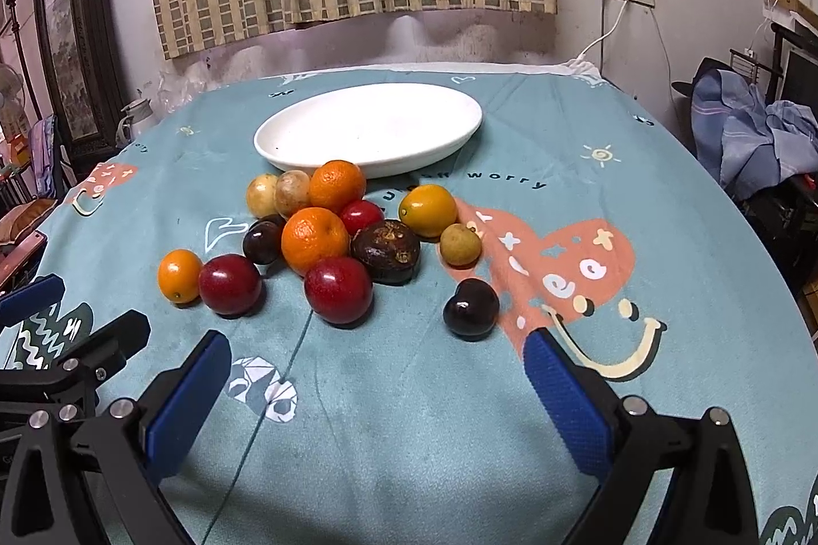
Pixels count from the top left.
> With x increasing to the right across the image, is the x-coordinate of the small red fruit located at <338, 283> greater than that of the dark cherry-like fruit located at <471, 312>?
no
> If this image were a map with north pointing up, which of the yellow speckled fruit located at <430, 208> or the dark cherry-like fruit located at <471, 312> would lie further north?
the yellow speckled fruit
